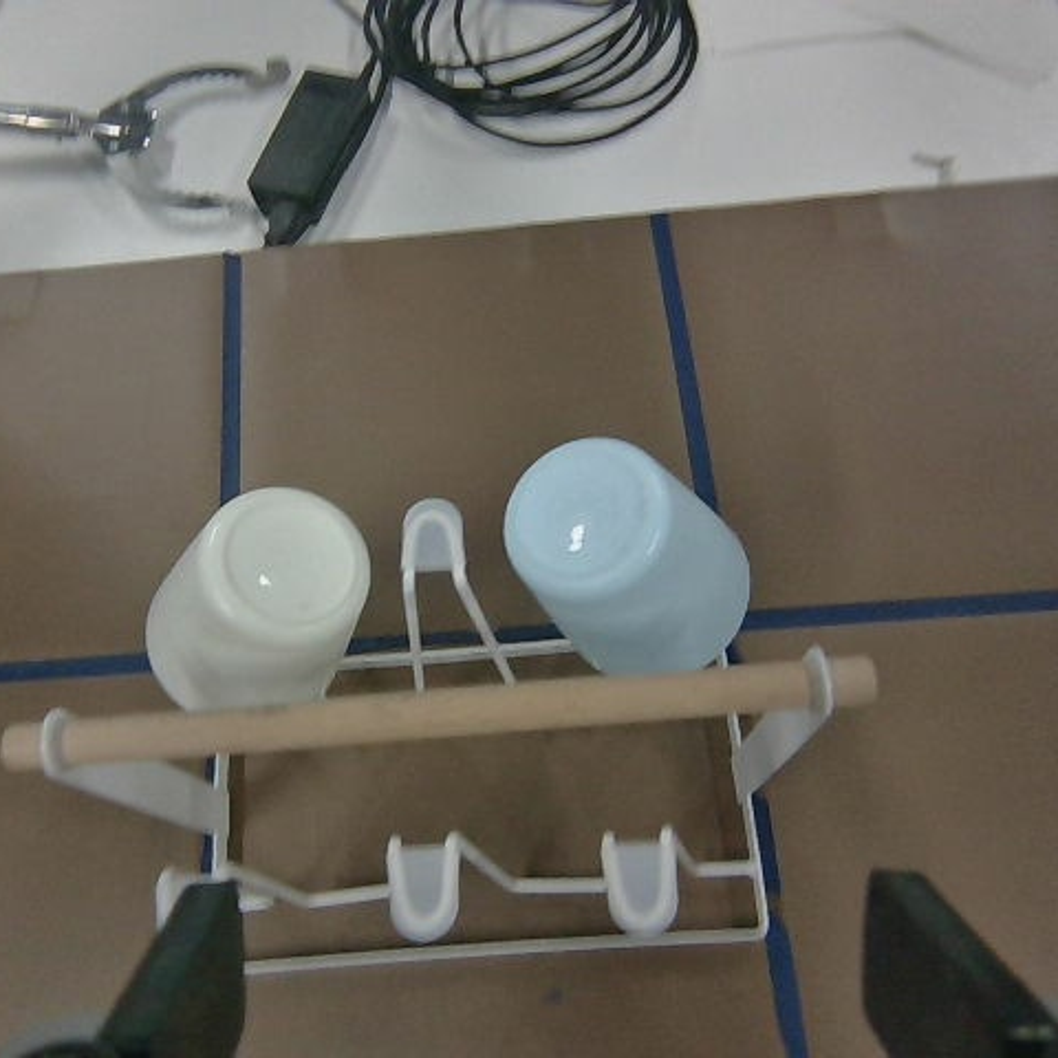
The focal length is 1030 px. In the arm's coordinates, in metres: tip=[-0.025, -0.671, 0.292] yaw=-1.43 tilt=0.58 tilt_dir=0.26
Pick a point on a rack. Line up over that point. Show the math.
Rack: pixel (111, 759)
Going straight down, the gripper lands at: (564, 983)
Error right in the image ≈ -0.127 m
Error up in the image ≈ 0.054 m
Image right, in the arm's axes = (cos(yaw), sin(yaw)) = (cos(-1.43), sin(-1.43)) = (0.140, -0.990)
Image up, in the arm's axes = (-sin(yaw), cos(yaw)) = (0.990, 0.140)
Move = error right × image right + error up × image up = -0.127 × (0.140, -0.990) + 0.054 × (0.990, 0.140) = (0.036, 0.133) m
Goal = tip + move = (-0.025, -0.671) + (0.036, 0.133) = (0.011, -0.538) m
Length of the move = √(0.036² + 0.133²) = 0.138 m
Lined up already (within 0.02 m)? 0.138 ≥ 0.02, so no
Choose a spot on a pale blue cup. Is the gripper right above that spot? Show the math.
Pale blue cup: pixel (631, 563)
Going straight down, the gripper lands at: (564, 983)
Error right in the image ≈ 0.030 m
Error up in the image ≈ 0.121 m
Image right, in the arm's axes = (cos(yaw), sin(yaw)) = (cos(-1.43), sin(-1.43)) = (0.140, -0.990)
Image up, in the arm's axes = (-sin(yaw), cos(yaw)) = (0.990, 0.140)
Move = error right × image right + error up × image up = 0.030 × (0.140, -0.990) + 0.121 × (0.990, 0.140) = (0.124, -0.013) m
Goal = tip + move = (-0.025, -0.671) + (0.124, -0.013) = (0.099, -0.684) m
Length of the move = √(0.124² + (-0.013)²) = 0.125 m
Lined up (within 0.02 m)? 0.125 ≥ 0.02, so no
